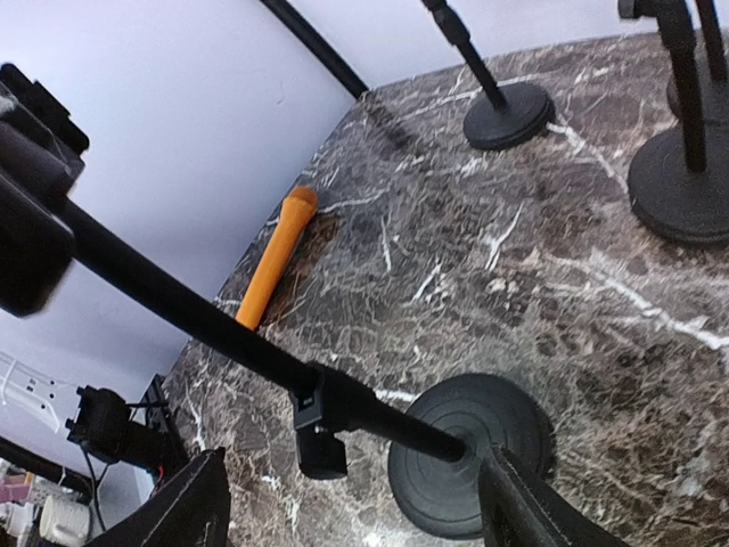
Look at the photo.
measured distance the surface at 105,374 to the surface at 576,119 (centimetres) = 80.6
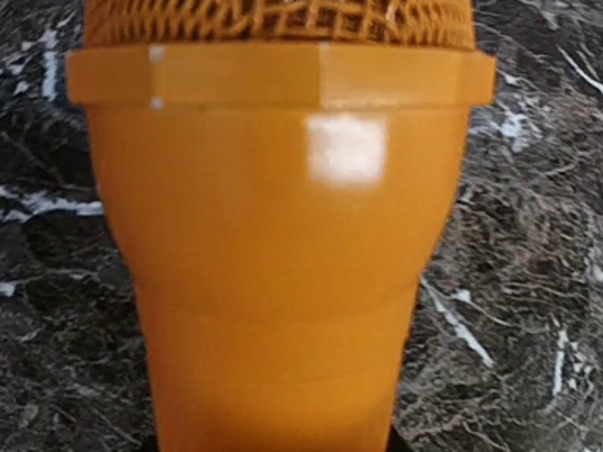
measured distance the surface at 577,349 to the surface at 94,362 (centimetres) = 26.7
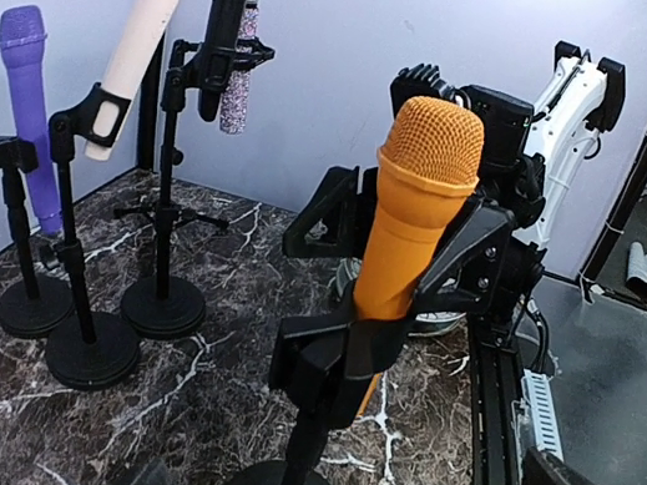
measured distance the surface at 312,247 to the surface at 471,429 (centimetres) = 33.2
